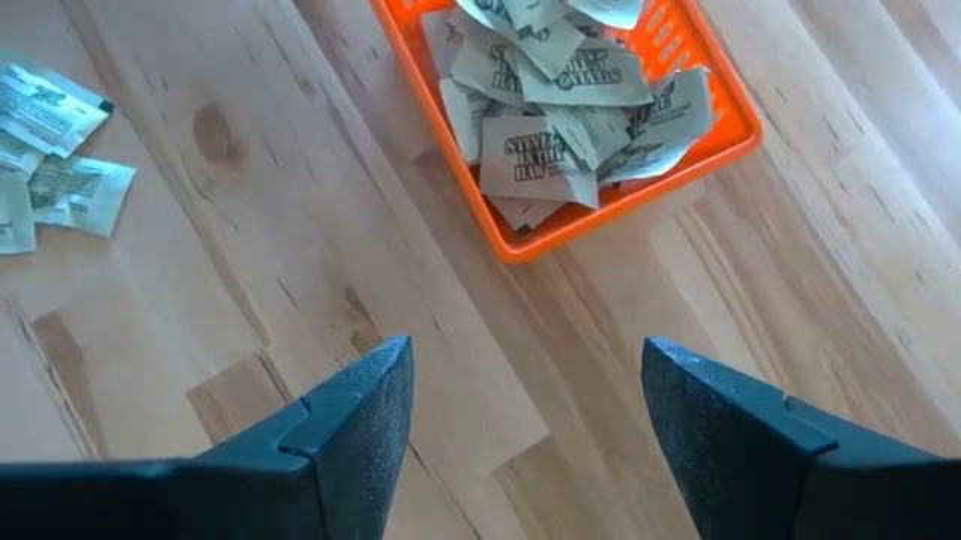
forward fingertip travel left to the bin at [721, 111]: 105 millimeters
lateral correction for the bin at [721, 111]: right
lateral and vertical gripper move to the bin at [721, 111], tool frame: 81 millimeters right, then 48 millimeters up
